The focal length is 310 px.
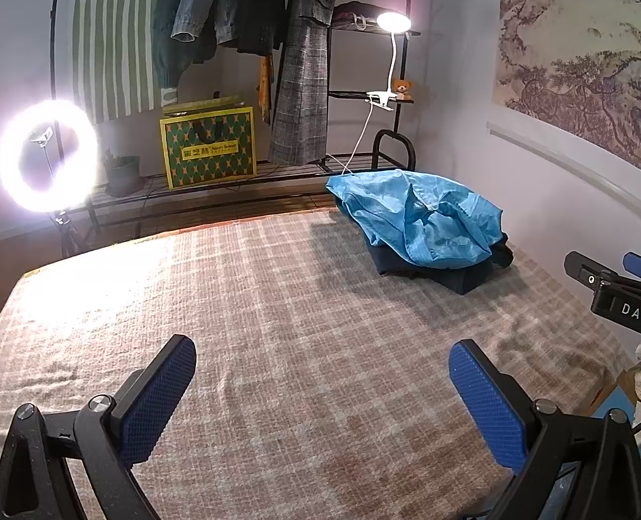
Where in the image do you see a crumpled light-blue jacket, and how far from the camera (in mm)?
(422, 217), 545 mm

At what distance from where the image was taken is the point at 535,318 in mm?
435

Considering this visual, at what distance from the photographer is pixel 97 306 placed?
41.9 cm

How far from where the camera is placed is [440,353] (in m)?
0.38

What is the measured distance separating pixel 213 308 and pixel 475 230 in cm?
47.9

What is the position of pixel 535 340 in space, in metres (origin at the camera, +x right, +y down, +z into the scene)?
(0.343, 0.130, 0.391)

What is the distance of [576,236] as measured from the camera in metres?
0.83

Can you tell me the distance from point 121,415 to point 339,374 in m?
0.32

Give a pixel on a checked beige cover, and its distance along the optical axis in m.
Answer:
[278,335], 0.399 m

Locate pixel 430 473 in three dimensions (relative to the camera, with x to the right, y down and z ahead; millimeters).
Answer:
(113, 219, 244)

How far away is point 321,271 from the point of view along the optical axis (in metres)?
0.52

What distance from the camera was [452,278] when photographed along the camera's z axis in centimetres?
49.3

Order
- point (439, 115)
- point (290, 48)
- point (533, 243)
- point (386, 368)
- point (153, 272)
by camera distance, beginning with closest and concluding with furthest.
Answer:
point (386, 368)
point (153, 272)
point (290, 48)
point (533, 243)
point (439, 115)

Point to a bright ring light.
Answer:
(46, 154)

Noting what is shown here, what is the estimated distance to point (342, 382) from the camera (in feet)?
1.13

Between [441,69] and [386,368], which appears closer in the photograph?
[386,368]

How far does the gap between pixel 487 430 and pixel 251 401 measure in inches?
11.50

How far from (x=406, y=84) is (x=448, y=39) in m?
0.51

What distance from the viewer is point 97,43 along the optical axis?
634 millimetres

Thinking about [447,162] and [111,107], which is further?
[447,162]
